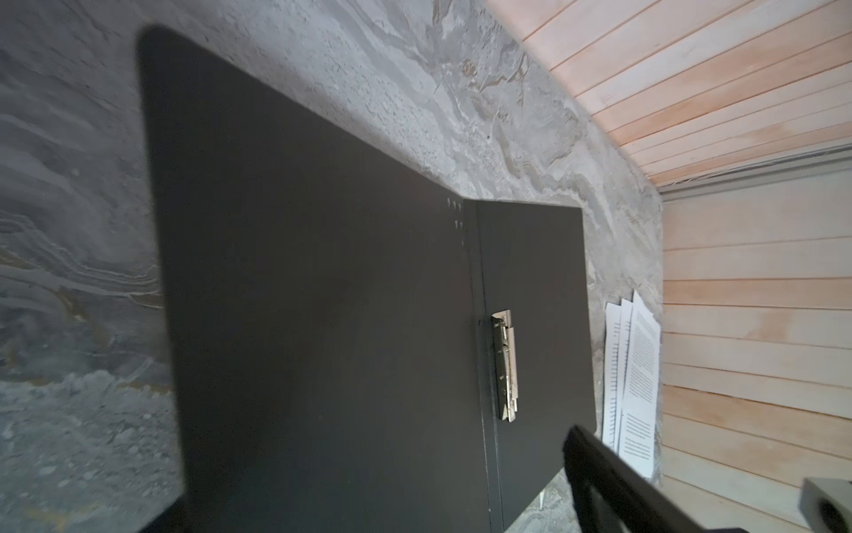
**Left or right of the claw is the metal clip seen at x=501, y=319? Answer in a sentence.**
In this image, the metal clip sits on the gripper's right.

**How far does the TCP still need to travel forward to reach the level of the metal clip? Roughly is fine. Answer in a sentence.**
Looking down the gripper's axis, the fingertips are behind the metal clip by 7 inches.

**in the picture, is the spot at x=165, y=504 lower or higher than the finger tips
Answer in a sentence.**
In the picture, the spot at x=165, y=504 appears lower than the finger tips.

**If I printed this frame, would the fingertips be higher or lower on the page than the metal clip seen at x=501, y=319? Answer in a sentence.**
The fingertips are lower in the frame.

